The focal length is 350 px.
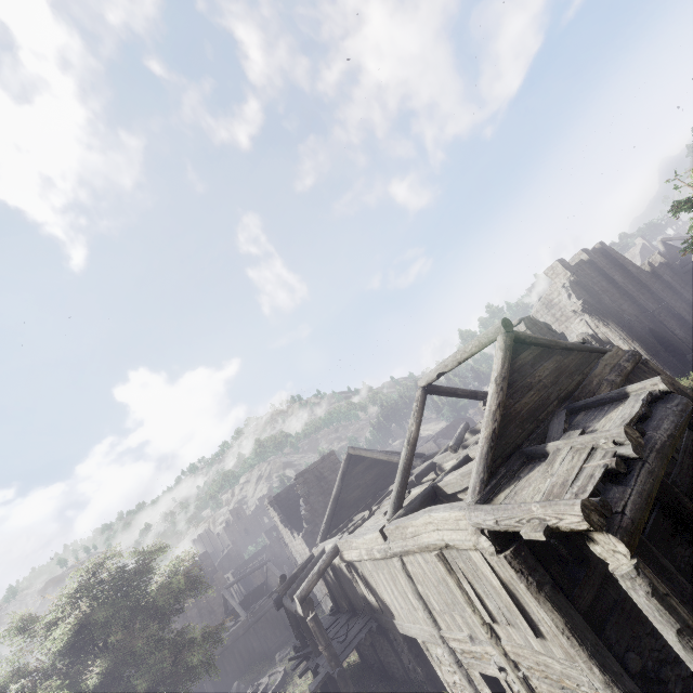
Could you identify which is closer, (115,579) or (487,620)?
(487,620)

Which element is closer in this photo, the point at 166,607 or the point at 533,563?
the point at 533,563

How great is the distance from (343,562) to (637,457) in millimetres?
11775

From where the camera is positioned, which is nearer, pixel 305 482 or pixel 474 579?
pixel 474 579

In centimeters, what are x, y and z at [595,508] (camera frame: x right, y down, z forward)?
(368, 240, 514)

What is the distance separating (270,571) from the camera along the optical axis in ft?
122

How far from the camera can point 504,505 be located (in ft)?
20.8

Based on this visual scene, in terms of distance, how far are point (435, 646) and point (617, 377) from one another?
31.9 feet

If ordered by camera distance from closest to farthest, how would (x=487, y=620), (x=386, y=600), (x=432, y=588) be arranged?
(x=487, y=620), (x=432, y=588), (x=386, y=600)

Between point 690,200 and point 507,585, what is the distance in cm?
1689

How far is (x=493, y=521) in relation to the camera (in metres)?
6.39

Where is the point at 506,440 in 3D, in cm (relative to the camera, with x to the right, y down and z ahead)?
(382, 224, 828)

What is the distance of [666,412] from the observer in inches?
276

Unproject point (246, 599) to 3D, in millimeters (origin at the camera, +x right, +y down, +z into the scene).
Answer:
(-10795, 27249, 37344)

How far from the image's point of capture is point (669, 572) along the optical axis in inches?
272

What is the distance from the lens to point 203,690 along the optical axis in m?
26.6

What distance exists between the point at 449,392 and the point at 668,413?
772cm

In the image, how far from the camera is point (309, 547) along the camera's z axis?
85.1 feet

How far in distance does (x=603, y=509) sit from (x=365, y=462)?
17.2m

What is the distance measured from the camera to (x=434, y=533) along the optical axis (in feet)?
27.1

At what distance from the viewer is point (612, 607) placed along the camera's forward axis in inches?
258

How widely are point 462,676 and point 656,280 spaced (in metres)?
38.5

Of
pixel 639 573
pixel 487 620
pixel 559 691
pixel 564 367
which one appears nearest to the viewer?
pixel 639 573
